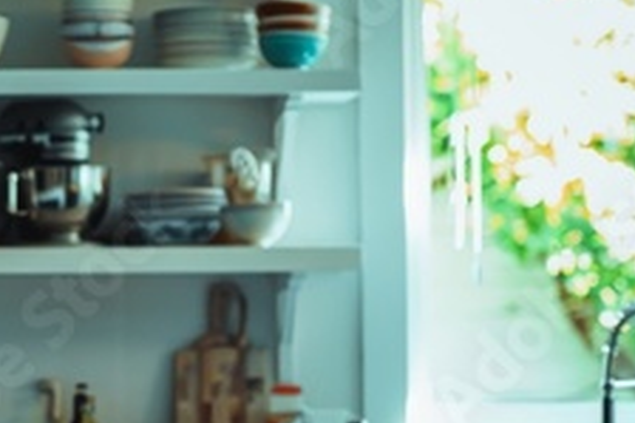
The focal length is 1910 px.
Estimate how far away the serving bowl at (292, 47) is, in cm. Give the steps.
Edges: (259, 46), (326, 46)
Physical size ≈ 13.4 cm
Apparent size = 326 - 259 = 67 px
Distance from the camera = focal length * physical size / apparent size = 1910 * 13.4 / 67 = 382.0 cm
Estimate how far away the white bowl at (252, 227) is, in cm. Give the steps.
Edges: (220, 221), (291, 215)
Physical size ≈ 14.3 cm
Apparent size = sqrt((291 - 220)^2 + (221 - 215)^2) = 71 px
Distance from the camera = focal length * physical size / apparent size = 1910 * 14.3 / 71 = 384.7 cm
